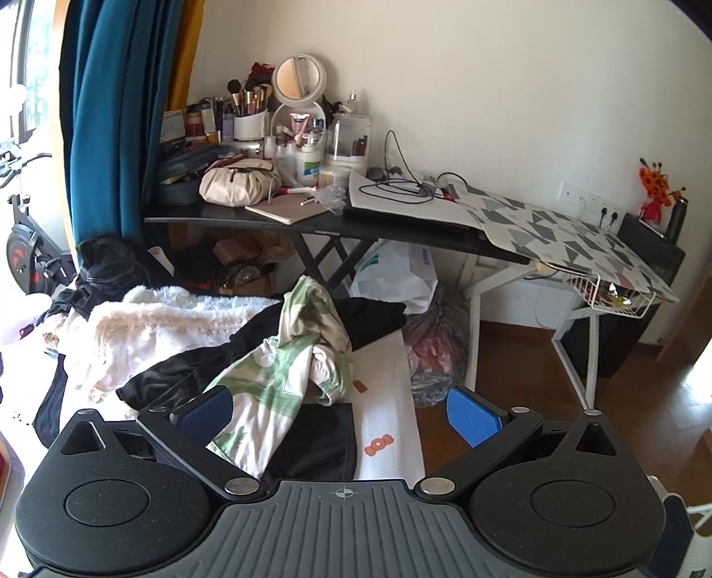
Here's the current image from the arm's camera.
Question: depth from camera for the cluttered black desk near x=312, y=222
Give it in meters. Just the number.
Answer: 0.832

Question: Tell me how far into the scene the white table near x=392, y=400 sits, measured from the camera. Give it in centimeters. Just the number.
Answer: 67.8

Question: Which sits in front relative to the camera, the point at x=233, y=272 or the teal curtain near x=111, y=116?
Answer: teal curtain near x=111, y=116

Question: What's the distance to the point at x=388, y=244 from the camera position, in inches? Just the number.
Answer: 50.2

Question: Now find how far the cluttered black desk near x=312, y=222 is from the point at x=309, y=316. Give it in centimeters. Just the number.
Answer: 28.2

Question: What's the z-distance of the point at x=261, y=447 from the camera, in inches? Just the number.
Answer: 20.3

